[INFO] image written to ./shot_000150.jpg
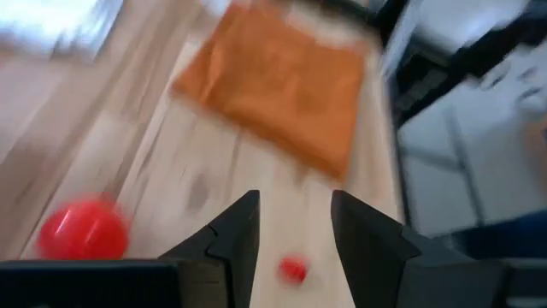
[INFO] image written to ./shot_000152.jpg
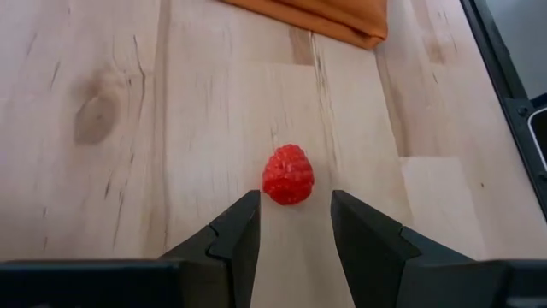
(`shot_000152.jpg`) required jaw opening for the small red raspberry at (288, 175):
0.023 m.
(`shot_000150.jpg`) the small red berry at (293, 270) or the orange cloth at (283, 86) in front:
The small red berry.
